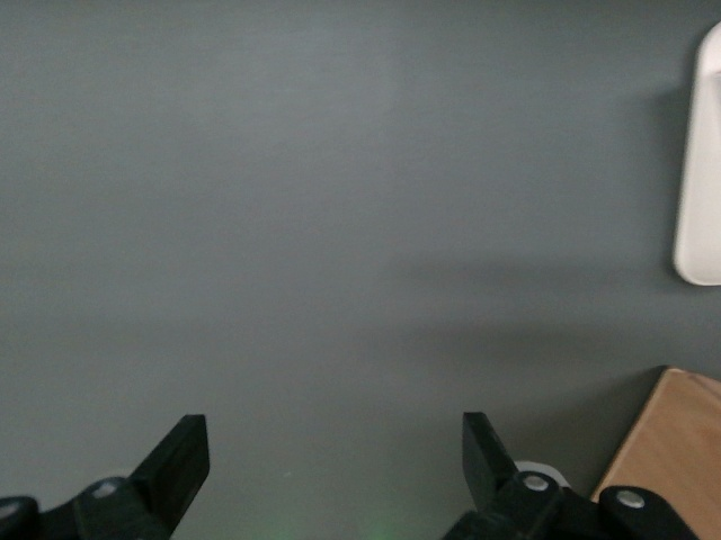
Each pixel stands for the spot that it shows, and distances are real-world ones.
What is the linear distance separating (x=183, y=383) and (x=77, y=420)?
17.4cm

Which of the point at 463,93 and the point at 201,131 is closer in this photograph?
the point at 463,93

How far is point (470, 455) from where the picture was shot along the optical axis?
0.439ft

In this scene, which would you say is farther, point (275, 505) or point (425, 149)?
point (275, 505)

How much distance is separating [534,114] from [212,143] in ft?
1.150

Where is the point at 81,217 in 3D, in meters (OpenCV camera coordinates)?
(-0.343, -0.071, 0.527)

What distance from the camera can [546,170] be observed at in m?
0.464

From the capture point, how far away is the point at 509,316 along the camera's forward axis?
507 millimetres

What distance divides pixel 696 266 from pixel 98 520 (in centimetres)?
56.8

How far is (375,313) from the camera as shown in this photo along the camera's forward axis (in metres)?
0.522

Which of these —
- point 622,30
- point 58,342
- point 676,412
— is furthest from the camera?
point 58,342

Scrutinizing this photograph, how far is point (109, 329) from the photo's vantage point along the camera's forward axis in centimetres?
56.3

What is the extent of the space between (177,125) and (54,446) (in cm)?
48.9

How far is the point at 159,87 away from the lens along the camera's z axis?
1.577 ft

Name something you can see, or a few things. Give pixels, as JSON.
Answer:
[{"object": "tray", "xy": [704, 169]}]

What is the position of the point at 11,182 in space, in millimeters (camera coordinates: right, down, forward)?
(-425, -113, 525)

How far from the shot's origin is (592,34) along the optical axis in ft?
1.407

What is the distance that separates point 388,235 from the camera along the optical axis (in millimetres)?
498
